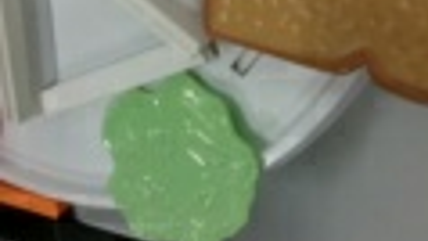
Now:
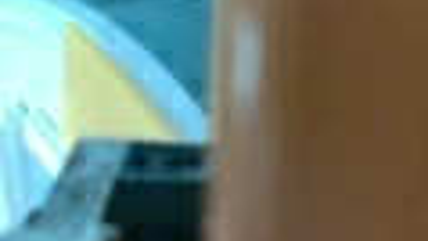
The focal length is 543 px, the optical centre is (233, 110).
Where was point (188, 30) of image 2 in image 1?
out of view
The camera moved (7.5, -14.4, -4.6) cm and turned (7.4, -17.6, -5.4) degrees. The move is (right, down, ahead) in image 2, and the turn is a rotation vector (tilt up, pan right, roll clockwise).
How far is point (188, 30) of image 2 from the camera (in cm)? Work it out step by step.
Match in image 1: out of view, so can't triangulate
Depth by eye ≈ 26.4 cm
